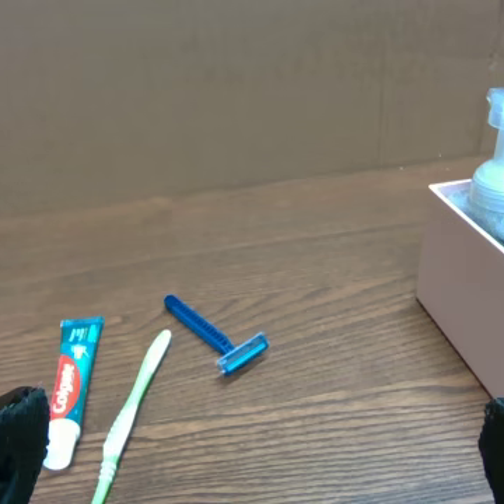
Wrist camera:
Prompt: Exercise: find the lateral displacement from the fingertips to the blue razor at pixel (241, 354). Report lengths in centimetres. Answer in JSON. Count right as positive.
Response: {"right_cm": -1.5}

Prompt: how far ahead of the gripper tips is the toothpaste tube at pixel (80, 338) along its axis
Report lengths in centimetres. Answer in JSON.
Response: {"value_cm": 22.0}

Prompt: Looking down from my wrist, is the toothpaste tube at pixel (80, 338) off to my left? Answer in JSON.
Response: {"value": true}

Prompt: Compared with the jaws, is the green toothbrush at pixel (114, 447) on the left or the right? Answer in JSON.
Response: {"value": "left"}

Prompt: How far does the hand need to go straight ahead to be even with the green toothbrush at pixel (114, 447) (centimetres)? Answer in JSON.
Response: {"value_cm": 12.7}

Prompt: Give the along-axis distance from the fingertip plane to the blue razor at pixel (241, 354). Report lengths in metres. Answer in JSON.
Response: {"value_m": 0.189}

